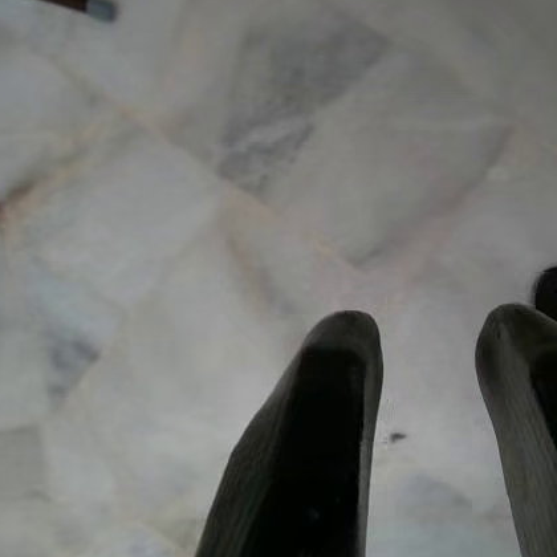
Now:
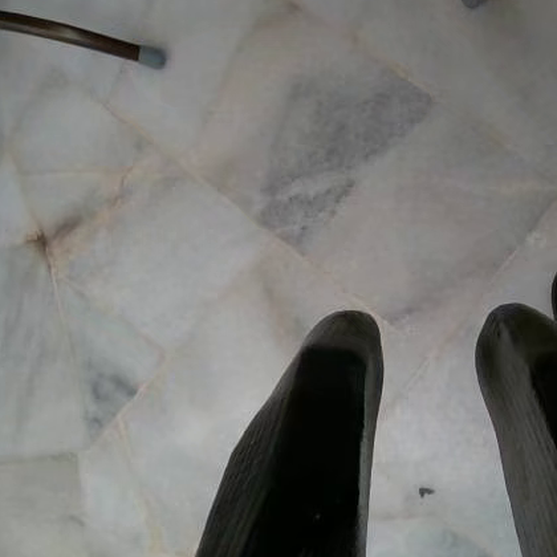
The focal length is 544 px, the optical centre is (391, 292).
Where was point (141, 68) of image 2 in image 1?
[89, 21]
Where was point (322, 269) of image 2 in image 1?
[284, 217]
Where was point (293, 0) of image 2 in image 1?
out of view
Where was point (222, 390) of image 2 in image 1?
[187, 348]
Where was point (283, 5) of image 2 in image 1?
out of view
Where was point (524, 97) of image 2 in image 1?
[479, 32]
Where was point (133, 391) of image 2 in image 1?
[95, 356]
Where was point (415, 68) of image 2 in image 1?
[370, 9]
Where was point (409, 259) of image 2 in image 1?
[371, 201]
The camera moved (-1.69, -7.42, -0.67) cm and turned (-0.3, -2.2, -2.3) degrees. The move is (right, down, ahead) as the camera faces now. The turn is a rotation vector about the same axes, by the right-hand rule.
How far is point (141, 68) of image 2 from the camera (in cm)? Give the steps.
In image 1: (89, 21)
Lens distortion: small
With the camera's turn undone = (89, 21) rotated by (0.3, 2.2, 2.3) degrees = (126, 12)
Disparity in y = 12 - 68 = -56 px
Pixels from centre = 12 - 292 = -280 px
Depth = (focal length · move down - pixels from centre · move ahead) / disparity = (544 · (-7.42) - (-280) · (-0.67)) / (-56) = (-4036.48 - 187.6) / (-56) = -4224.08 / (-56) = 75.4 cm
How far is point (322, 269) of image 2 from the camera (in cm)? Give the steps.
In image 1: (284, 217)
Lens distortion: small
With the camera's turn undone = (284, 217) rotated by (0.3, 2.2, 2.3) degrees = (309, 211)
Disparity in y = 211 - 269 = -58 px
Pixels from centre = 211 - 292 = -81 px
Depth = (focal length · move down - pixels from centre · move ahead) / disparity = (544 · (-7.42) - (-81) · (-0.67)) / (-58) = (-4036.48 - 54.27) / (-58) = -4090.75 / (-58) = 70.5 cm
